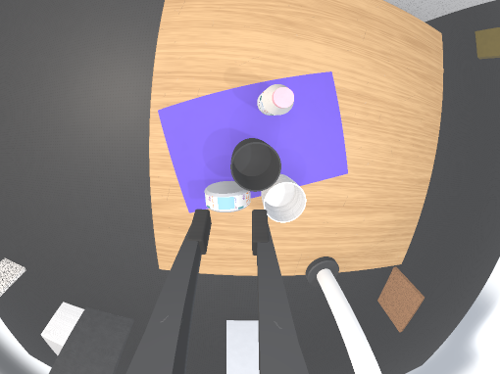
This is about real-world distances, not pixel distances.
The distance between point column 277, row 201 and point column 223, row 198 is 14 centimetres.
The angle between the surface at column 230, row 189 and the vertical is 1°.
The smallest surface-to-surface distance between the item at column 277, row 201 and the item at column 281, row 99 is 12 centimetres.
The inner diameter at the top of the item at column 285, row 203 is 7 centimetres.
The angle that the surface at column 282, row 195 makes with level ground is 0°.
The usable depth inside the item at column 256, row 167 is 8 centimetres.
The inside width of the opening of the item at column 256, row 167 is 8 centimetres.
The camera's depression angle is 72°.
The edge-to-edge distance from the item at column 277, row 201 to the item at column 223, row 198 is 2 centimetres.
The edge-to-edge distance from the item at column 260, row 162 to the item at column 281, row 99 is 5 centimetres.
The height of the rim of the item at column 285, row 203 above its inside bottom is 7 centimetres.
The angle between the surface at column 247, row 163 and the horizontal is 0°.
